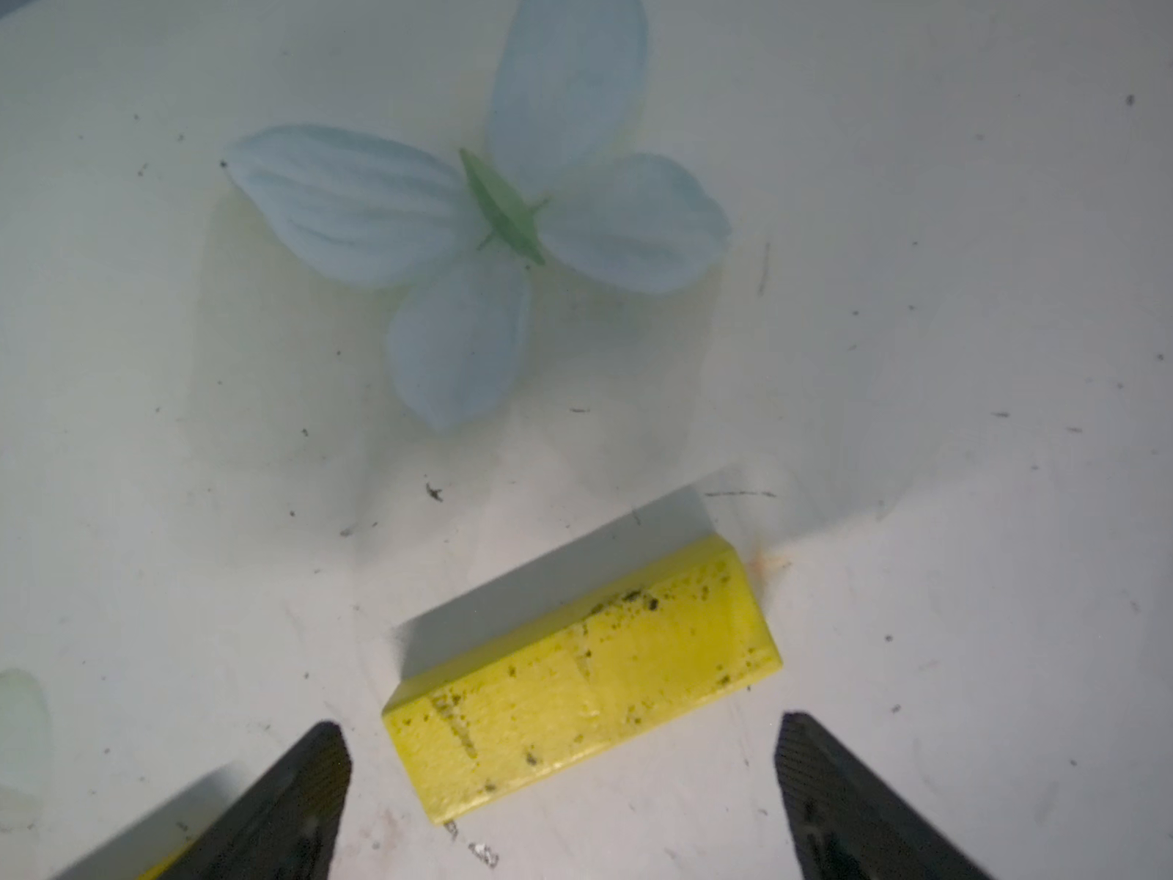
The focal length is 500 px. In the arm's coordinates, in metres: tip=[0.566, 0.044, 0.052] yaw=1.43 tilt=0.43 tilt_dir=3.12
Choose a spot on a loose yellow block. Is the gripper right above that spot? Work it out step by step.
Loose yellow block: at (583, 682)
Going straight down, the gripper lands at: (557, 682)
Error right in the image ≈ 0.006 m
Error up in the image ≈ 0.001 m
Image right, in the arm's axes = (cos(yaw), sin(yaw)) = (cos(1.43), sin(1.43)) = (0.140, 0.990)
Image up, in the arm's axes = (-sin(yaw), cos(yaw)) = (-0.990, 0.140)
Move = error right · image right + error up · image up = 0.006 · (0.140, 0.990) + 0.001 · (-0.990, 0.140) = (0.000, 0.006) m
Target = tip + move = (0.566, 0.044) + (0.000, 0.006) = (0.566, 0.050) m
Length of the move = √(0.000² + 0.006²) = 0.006 m
Lined up (within 0.02 m)? 0.006 < 0.02, so yes
